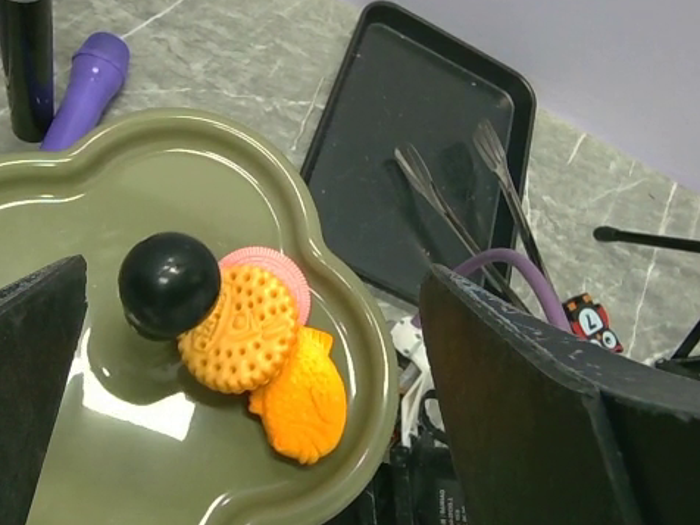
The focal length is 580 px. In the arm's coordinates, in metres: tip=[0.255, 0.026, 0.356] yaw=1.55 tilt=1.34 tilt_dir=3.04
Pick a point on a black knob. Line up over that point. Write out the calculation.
Black knob: at (169, 274)
Going straight down, the gripper lands at: (192, 333)
Gap right in the image ≈ -0.019 m
Gap up in the image ≈ 0.003 m
Image right, in the arm's axes = (cos(yaw), sin(yaw)) = (cos(1.55), sin(1.55)) = (0.021, 1.000)
Image up, in the arm's axes = (-sin(yaw), cos(yaw)) = (-1.000, 0.021)
Move = gap right · image right + gap up · image up = -0.019 · (0.021, 1.000) + 0.003 · (-1.000, 0.021) = (-0.003, -0.019) m
Goal = tip + move = (0.255, 0.026) + (-0.003, -0.019) = (0.252, 0.007) m
Distance to move = √((-0.003)² + (-0.019)²) = 0.019 m
Already lined up (within 0.02 m)? 0.019 < 0.02, so yes
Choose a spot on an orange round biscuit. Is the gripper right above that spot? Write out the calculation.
Orange round biscuit: at (244, 340)
Going straight down, the gripper lands at: (192, 333)
Gap right in the image ≈ 0.017 m
Gap up in the image ≈ -0.003 m
Image right, in the arm's axes = (cos(yaw), sin(yaw)) = (cos(1.55), sin(1.55)) = (0.021, 1.000)
Image up, in the arm's axes = (-sin(yaw), cos(yaw)) = (-1.000, 0.021)
Move = gap right · image right + gap up · image up = 0.017 · (0.021, 1.000) + (-0.003) · (-1.000, 0.021) = (0.003, 0.017) m
Goal = tip + move = (0.255, 0.026) + (0.003, 0.017) = (0.258, 0.043) m
Distance to move = √(0.003² + 0.017²) = 0.017 m
Lined up (within 0.02 m)? 0.017 < 0.02, so yes
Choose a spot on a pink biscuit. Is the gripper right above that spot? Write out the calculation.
Pink biscuit: at (258, 256)
Going straight down, the gripper lands at: (192, 333)
Gap right in the image ≈ 0.026 m
Gap up in the image ≈ 0.037 m
Image right, in the arm's axes = (cos(yaw), sin(yaw)) = (cos(1.55), sin(1.55)) = (0.021, 1.000)
Image up, in the arm's axes = (-sin(yaw), cos(yaw)) = (-1.000, 0.021)
Move = gap right · image right + gap up · image up = 0.026 · (0.021, 1.000) + 0.037 · (-1.000, 0.021) = (-0.036, 0.027) m
Goal = tip + move = (0.255, 0.026) + (-0.036, 0.027) = (0.219, 0.053) m
Distance to move = √((-0.036)² + 0.027²) = 0.045 m
Lined up (within 0.02 m)? 0.045 ≥ 0.02, so no
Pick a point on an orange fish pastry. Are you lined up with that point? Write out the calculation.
Orange fish pastry: at (300, 406)
Going straight down, the gripper lands at: (192, 333)
Gap right in the image ≈ 0.042 m
Gap up in the image ≈ -0.023 m
Image right, in the arm's axes = (cos(yaw), sin(yaw)) = (cos(1.55), sin(1.55)) = (0.021, 1.000)
Image up, in the arm's axes = (-sin(yaw), cos(yaw)) = (-1.000, 0.021)
Move = gap right · image right + gap up · image up = 0.042 · (0.021, 1.000) + (-0.023) · (-1.000, 0.021) = (0.024, 0.042) m
Goal = tip + move = (0.255, 0.026) + (0.024, 0.042) = (0.279, 0.068) m
Distance to move = √(0.024² + 0.042²) = 0.048 m
Lined up (within 0.02 m)? 0.048 ≥ 0.02, so no
